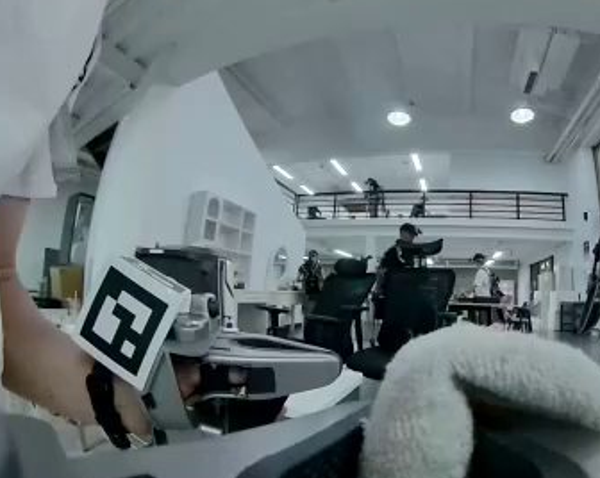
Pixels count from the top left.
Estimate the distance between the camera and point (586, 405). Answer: 0.037 metres.
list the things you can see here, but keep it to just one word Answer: chairs
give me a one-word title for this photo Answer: workspace
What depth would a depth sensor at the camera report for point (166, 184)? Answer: 3.229 metres.
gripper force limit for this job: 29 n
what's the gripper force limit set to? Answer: the gripper force limit is 29 n.
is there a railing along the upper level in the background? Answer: yes, a dark railing runs along the upper level.
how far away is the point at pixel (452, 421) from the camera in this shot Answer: 0.060 metres.
